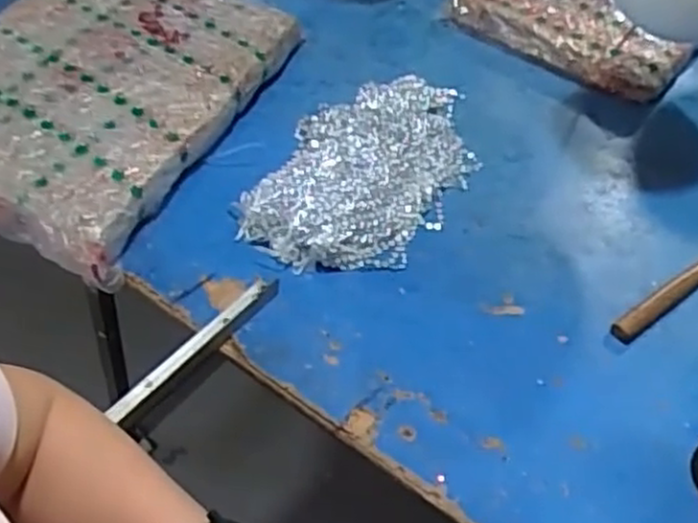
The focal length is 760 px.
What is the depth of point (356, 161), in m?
0.95
